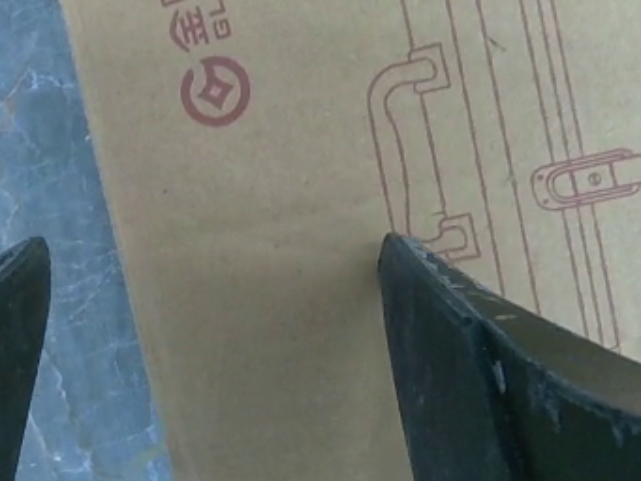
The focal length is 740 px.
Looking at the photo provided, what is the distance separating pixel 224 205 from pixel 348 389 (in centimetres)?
4.8

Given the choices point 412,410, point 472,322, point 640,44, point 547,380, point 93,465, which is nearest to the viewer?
point 547,380

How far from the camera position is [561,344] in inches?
3.80

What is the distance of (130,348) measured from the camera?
0.363m

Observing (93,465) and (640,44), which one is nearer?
(640,44)

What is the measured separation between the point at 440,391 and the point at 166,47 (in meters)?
0.093

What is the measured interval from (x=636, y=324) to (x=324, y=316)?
6.2 cm

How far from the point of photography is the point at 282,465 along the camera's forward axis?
0.167 metres

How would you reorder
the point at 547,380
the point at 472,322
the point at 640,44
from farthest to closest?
the point at 640,44 → the point at 472,322 → the point at 547,380

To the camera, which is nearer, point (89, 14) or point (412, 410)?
point (412, 410)

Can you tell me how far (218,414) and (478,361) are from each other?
0.274ft

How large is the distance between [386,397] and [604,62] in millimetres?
82

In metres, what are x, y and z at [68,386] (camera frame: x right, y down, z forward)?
(-0.127, 0.074, 0.367)

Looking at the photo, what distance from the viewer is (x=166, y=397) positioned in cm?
16.6

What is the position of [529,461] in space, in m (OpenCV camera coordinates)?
(0.022, 0.023, 0.084)

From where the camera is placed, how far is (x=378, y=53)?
15.5cm

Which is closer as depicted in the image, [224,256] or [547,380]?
[547,380]

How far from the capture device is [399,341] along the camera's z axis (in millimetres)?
138

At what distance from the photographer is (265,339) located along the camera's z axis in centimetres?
16.3

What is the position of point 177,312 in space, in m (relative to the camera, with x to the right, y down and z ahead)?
(-0.032, 0.016, 0.164)

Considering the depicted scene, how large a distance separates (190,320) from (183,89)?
0.051 meters

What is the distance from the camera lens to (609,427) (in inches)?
2.64

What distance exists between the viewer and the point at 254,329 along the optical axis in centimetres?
16.3
